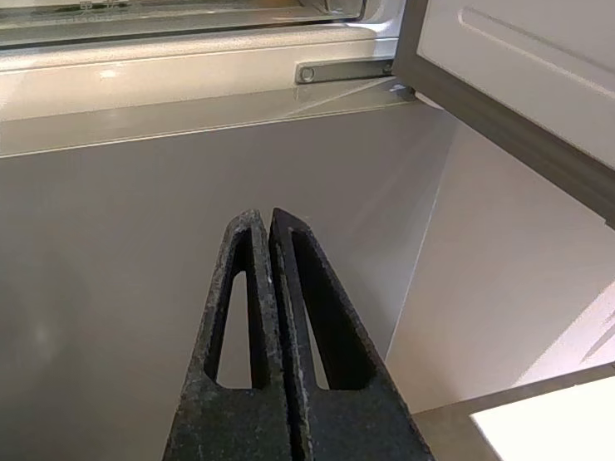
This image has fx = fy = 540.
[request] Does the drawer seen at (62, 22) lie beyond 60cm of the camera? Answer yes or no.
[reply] no
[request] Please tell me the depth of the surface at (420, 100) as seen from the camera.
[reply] approximately 48.8cm
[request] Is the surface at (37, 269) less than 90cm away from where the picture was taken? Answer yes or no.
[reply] yes
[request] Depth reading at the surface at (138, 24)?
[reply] approximately 42.5cm
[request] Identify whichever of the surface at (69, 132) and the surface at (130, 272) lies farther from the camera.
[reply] the surface at (130, 272)
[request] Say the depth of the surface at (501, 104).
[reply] approximately 38.1cm
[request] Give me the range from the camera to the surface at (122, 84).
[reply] approximately 43.1cm
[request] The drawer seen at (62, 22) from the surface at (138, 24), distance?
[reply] approximately 6.0cm
